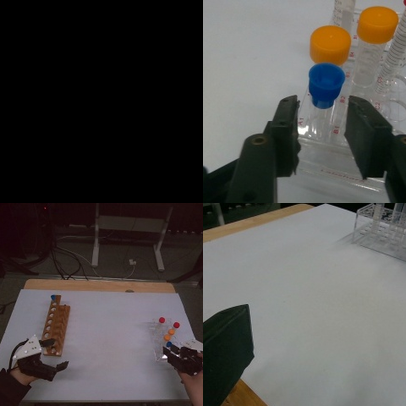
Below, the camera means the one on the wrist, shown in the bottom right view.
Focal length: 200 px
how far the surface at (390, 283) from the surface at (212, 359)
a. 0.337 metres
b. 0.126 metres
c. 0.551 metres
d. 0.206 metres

a.

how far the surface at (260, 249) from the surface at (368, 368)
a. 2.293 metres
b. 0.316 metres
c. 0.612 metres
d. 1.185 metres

b.

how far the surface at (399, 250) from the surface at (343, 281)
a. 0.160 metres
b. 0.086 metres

a.

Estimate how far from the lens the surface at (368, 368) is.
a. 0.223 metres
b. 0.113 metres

a.

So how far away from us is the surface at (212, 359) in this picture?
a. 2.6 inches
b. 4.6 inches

a.

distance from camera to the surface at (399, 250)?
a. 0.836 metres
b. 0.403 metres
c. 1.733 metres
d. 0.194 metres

b.

